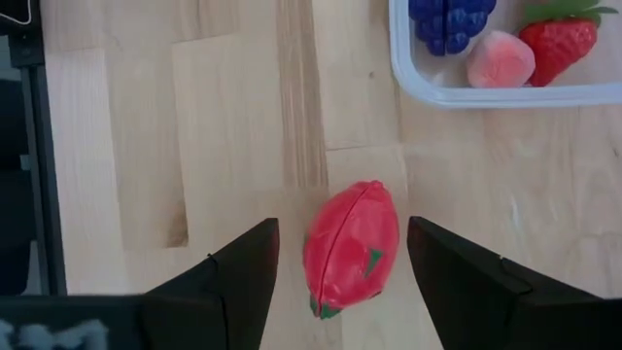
In the wrist camera view, aligning the jaws with the red-pink toy fruit seen at [352, 247] takes a move of 0.8 cm right and 2.7 cm down.
With the gripper as reference, the strawberry seen at [557, 41] sits to the right.
Aiming the end effector at the strawberry seen at [557, 41] requires, in the camera image, a move up.
